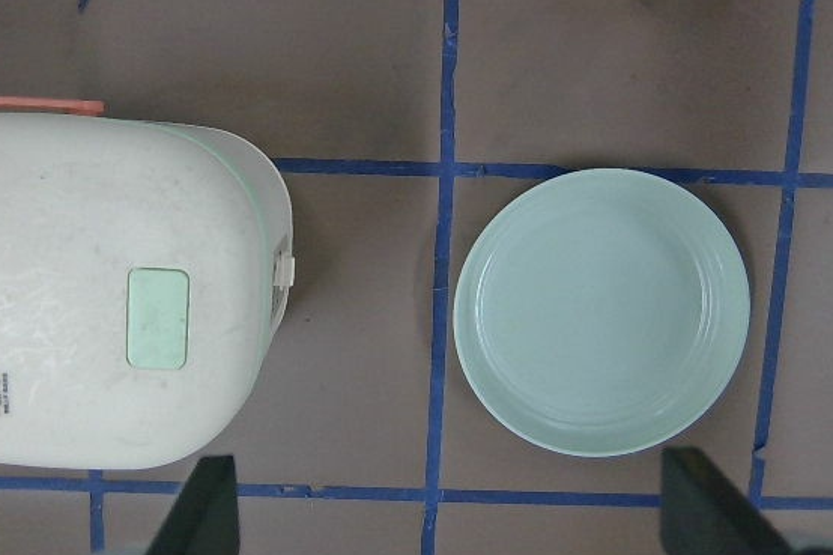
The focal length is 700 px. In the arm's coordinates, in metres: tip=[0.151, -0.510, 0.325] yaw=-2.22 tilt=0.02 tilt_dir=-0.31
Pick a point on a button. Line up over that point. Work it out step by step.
Button: at (157, 337)
Spot straight below the gripper: (415, 262)
Gap right in the picture ~ -0.117 m
Gap up in the picture ~ -0.003 m
Picture right, in the arm's axes = (cos(yaw), sin(yaw)) = (cos(-2.22), sin(-2.22)) = (-0.605, -0.797)
Picture up, in the arm's axes = (-sin(yaw), cos(yaw)) = (0.797, -0.605)
Move = gap right * picture right + gap up * picture up = -0.117 * (-0.605, -0.797) + (-0.003) * (0.797, -0.605) = (0.068, 0.095) m
Target = tip + move = (0.151, -0.510) + (0.068, 0.095) = (0.219, -0.415) m
Distance to move = sqrt(0.068**2 + 0.095**2) = 0.117 m
Lined up already (within 0.02 m)? 0.117 >= 0.02, so no
